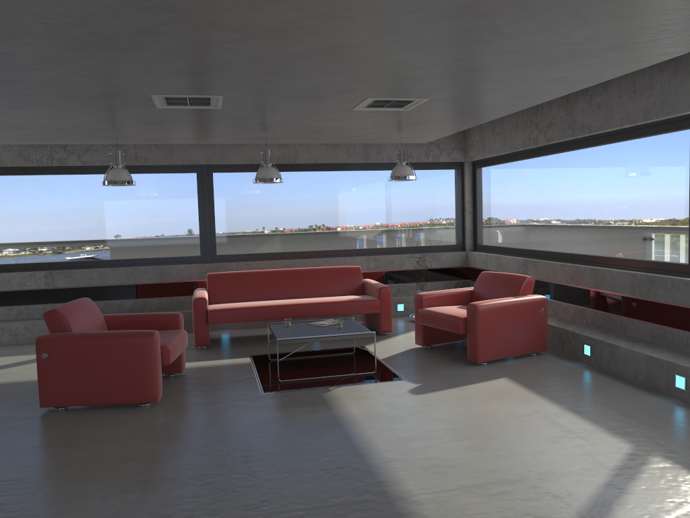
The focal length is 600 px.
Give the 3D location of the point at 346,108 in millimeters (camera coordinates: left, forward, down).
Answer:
(-16, 5621, -1417)

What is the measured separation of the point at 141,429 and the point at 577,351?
14.7ft

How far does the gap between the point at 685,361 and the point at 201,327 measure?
528 centimetres

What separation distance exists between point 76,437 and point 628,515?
3.84m

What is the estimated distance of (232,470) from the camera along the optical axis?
3906 mm

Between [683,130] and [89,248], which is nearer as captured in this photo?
[683,130]

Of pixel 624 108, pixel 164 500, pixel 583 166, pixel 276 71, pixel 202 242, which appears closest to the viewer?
pixel 164 500

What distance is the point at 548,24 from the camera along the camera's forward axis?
3251 mm

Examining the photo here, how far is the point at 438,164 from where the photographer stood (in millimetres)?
9885

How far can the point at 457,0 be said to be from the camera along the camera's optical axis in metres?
2.84

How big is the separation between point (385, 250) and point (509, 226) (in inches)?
78.8

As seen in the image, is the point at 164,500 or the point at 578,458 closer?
the point at 164,500

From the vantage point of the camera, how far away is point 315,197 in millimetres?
9517

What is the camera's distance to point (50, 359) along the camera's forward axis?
5182 millimetres

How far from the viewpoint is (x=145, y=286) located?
8.88 m

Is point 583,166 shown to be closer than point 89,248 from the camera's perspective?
Yes

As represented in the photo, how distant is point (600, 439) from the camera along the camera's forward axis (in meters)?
4.24

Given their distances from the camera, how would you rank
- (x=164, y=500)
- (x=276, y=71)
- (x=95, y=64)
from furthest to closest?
(x=276, y=71) → (x=95, y=64) → (x=164, y=500)

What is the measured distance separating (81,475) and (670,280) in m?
5.22

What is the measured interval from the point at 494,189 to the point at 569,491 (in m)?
6.43

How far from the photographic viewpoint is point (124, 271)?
880cm

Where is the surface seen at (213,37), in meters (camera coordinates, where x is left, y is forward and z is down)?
(0.73, 3.30, -1.22)

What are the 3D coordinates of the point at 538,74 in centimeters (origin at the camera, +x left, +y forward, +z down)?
(-144, 445, -137)
